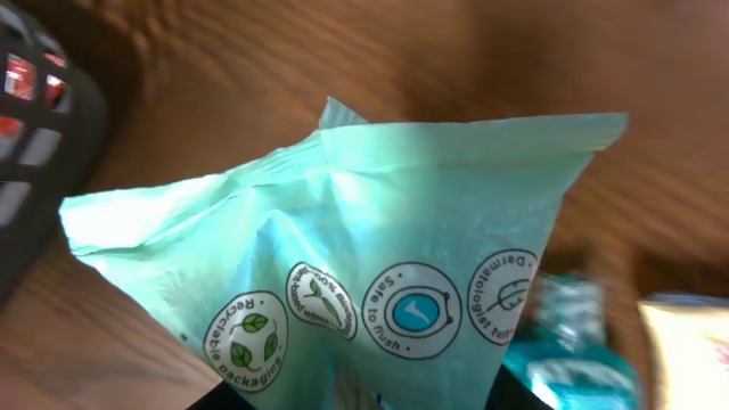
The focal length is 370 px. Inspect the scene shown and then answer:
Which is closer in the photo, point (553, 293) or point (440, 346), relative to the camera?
point (440, 346)

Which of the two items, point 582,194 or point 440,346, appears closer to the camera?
point 440,346

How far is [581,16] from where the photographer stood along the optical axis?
0.248m

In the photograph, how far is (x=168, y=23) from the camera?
0.243m

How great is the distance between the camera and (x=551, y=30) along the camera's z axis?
248 millimetres

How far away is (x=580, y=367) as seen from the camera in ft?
0.670

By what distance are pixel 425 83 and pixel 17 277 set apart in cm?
29.0

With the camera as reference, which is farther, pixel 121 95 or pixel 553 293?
pixel 121 95

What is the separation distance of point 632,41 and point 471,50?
111mm

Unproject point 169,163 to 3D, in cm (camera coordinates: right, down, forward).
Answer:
(-12.9, -2.7, 23.9)

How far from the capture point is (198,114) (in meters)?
0.241

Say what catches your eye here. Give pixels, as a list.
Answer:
- pale green plastic packet [376,228]

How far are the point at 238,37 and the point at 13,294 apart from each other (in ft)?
0.719

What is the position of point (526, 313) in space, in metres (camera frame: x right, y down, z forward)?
(0.095, 0.064, 0.218)

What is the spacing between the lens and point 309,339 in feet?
0.217

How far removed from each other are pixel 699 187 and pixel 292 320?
298mm

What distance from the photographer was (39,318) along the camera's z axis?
9.18 inches

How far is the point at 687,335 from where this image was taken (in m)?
0.197
